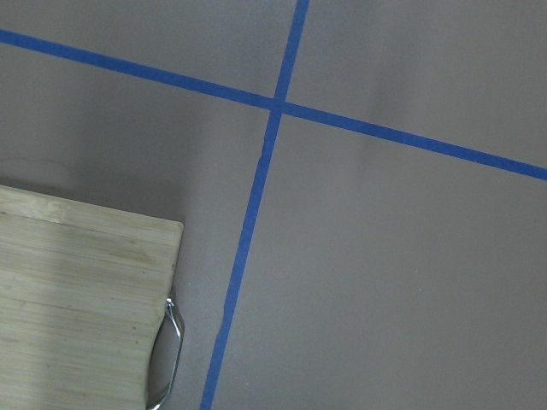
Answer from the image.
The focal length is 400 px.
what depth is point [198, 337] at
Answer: About 348 mm.
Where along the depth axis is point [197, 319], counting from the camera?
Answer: About 347 mm.
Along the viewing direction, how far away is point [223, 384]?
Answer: About 352 mm.
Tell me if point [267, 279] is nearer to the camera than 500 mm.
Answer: Yes.
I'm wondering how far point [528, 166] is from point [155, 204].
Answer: About 337 mm.
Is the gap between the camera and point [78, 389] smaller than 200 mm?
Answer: No.
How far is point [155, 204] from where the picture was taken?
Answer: About 337 mm.
